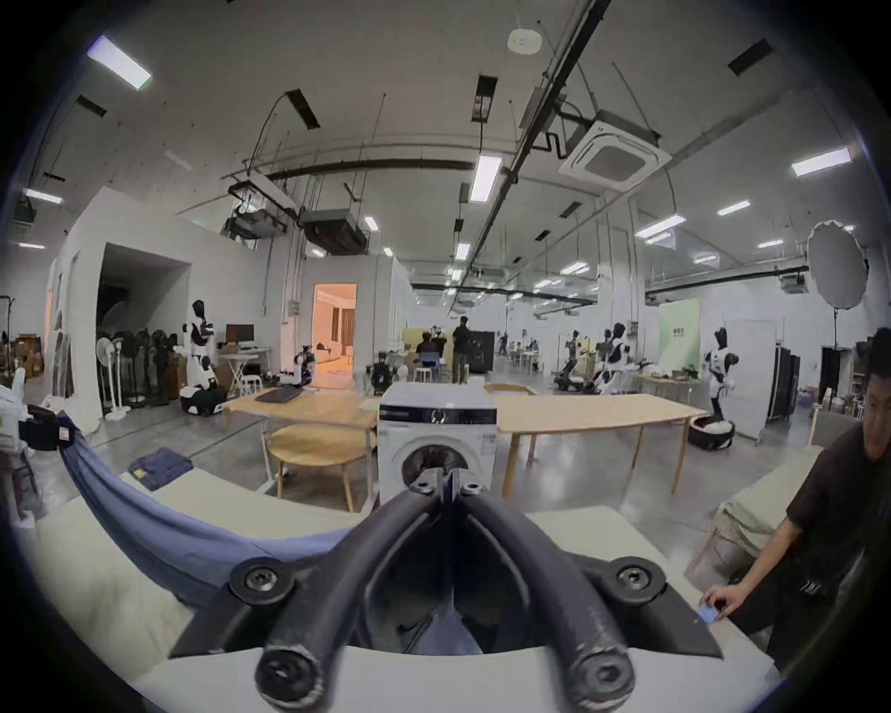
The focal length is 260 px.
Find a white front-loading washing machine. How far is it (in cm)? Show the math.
Position in the image: (428, 424)
Edge pixels: (377, 443), (495, 440)
Span in the image = √((495 - 377)² + (443 - 440)²) = 118 px
True span ≈ 57.9 cm
Depth = focal length · true span / span in the image = 260 · 57.9 / 118 = 127.6 cm
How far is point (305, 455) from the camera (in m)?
1.380
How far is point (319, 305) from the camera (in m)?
6.243
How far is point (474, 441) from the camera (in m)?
1.243
